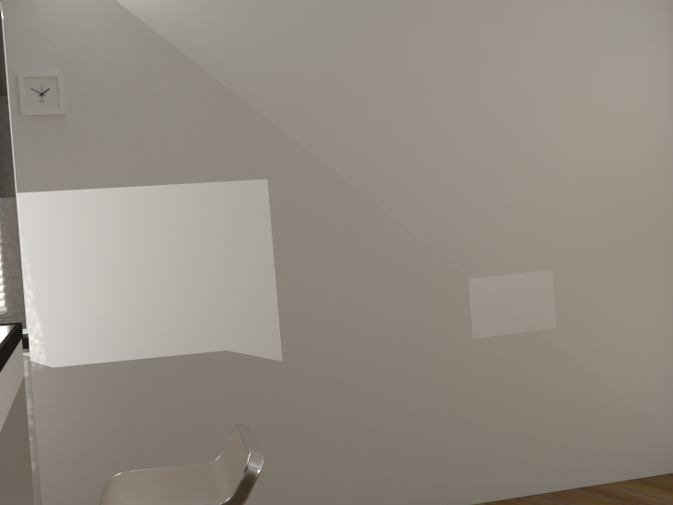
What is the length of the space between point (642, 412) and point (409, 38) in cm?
228

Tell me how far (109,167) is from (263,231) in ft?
2.44

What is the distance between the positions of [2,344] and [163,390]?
1401mm

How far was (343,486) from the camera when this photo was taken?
3.87m

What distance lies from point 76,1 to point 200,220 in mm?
1076

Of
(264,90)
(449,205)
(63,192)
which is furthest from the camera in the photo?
(449,205)

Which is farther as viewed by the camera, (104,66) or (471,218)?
(471,218)

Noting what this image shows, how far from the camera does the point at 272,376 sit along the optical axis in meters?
3.76

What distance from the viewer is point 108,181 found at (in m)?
3.54

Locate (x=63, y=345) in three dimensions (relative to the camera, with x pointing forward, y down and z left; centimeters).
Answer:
(348, 40, 118)

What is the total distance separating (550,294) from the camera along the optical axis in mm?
4199

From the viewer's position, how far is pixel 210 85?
12.0ft

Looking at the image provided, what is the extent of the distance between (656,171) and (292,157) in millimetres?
1960

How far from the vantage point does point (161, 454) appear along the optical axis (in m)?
3.61

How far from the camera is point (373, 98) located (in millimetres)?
3906

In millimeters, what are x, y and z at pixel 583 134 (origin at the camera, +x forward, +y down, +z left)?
(4249, -596, -1249)

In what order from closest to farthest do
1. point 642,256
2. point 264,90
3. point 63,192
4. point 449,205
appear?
point 63,192, point 264,90, point 449,205, point 642,256

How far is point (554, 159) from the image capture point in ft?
13.8

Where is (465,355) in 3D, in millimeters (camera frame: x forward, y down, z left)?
(4061, 507, -632)

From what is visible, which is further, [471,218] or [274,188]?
[471,218]

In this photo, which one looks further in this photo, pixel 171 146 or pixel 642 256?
pixel 642 256

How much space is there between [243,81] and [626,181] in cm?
205

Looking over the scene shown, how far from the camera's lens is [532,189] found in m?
4.16
